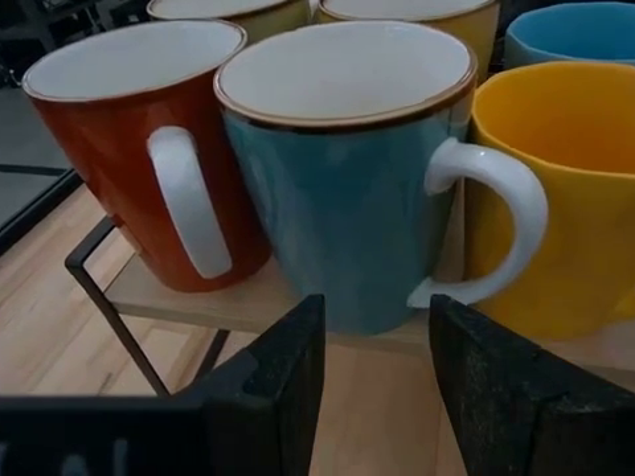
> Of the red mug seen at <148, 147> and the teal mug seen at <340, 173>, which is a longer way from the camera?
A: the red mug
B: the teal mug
A
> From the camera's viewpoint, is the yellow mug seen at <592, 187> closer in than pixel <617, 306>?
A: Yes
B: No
A
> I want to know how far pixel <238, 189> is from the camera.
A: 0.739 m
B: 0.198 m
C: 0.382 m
B
